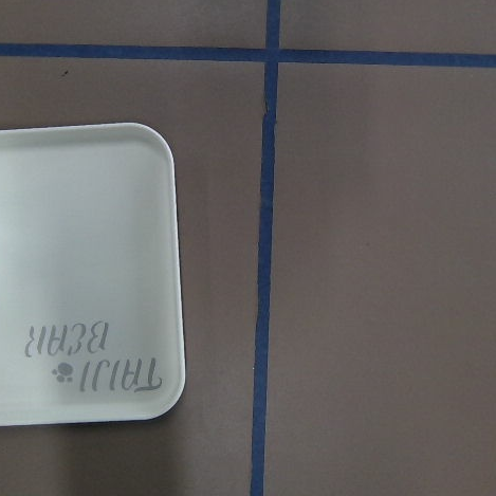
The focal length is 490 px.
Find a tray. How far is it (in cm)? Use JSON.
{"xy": [69, 332], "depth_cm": 37.7}
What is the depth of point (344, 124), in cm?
37.5
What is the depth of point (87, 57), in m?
0.377
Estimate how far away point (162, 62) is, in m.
0.376
